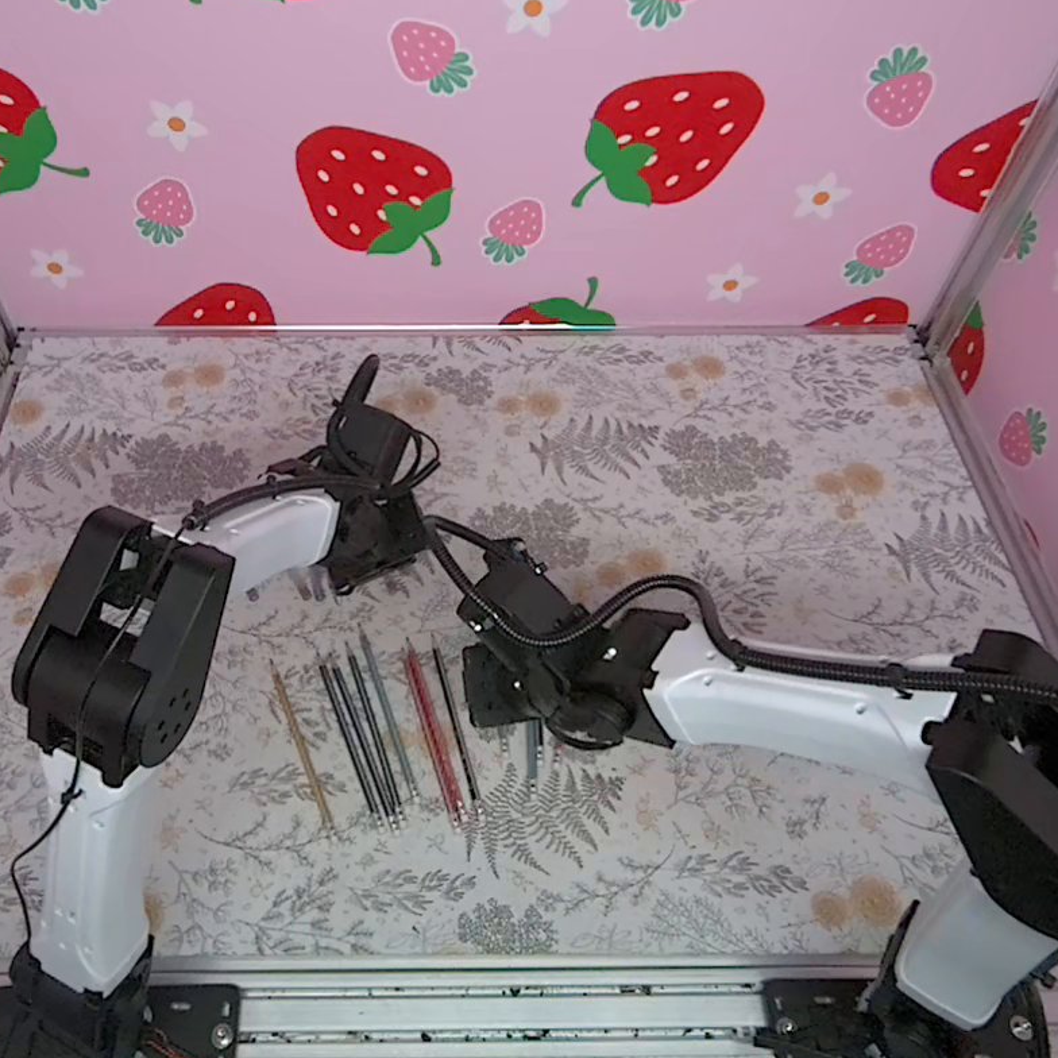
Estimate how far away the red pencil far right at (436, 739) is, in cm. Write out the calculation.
Actual size ~ 17.6 cm
Endpoints: (409, 646), (462, 832)
Size in pixels = sqrt((462 - 409)**2 + (832 - 646)**2) = 193 px
Focal length ~ 990 px
Distance = focal length * actual size / size in pixels = 990 * 17.6 / 193 = 90.3 cm
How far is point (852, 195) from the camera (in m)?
1.129
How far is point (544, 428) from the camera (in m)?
1.149
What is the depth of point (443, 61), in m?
1.001
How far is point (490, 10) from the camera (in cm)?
95.7
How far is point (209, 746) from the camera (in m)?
0.906
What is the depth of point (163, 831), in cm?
86.0
